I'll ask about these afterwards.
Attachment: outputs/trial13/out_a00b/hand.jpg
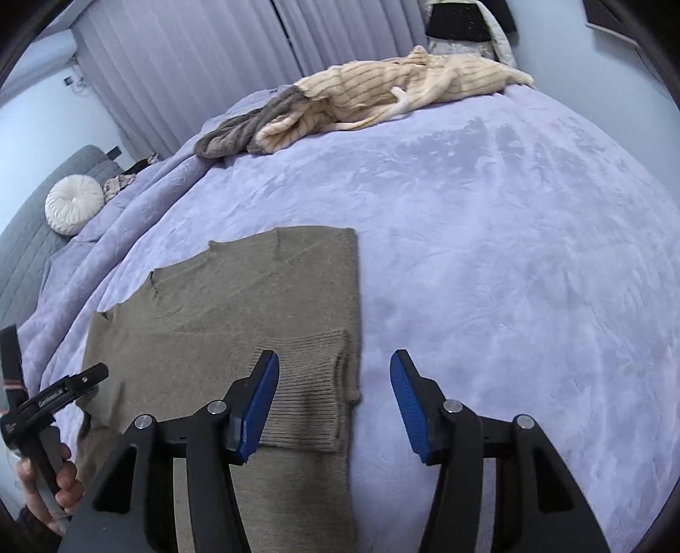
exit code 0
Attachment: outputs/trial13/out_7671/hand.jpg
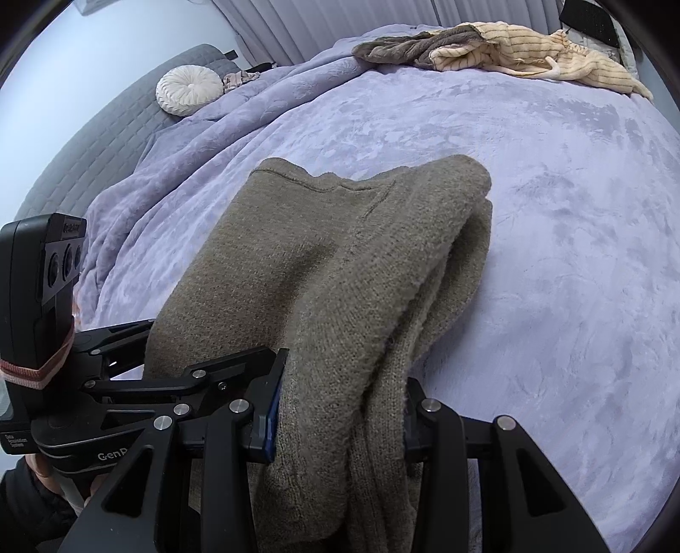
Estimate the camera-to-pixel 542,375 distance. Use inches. Close to 4.5 in.
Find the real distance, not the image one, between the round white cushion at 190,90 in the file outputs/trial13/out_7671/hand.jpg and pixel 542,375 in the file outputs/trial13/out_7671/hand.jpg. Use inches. It's about 61.0 in.
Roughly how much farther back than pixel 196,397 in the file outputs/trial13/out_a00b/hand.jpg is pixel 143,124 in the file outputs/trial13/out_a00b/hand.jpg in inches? Something like 44.2 in.
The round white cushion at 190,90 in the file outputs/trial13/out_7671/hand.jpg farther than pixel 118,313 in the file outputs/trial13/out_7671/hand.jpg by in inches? That's about 19.4 in.
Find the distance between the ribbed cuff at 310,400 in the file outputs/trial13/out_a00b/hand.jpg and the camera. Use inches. Depth: 6.0 in.
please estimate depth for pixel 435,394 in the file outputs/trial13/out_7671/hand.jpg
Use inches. About 5.4 in.
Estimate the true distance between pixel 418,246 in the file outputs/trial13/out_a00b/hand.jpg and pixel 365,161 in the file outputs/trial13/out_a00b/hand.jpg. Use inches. Roughly 6.4 in in a straight line.
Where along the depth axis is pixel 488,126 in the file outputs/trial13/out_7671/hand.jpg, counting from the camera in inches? Roughly 9.5 in.
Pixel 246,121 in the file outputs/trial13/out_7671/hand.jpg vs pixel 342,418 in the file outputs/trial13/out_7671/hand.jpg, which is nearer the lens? That's pixel 342,418 in the file outputs/trial13/out_7671/hand.jpg.
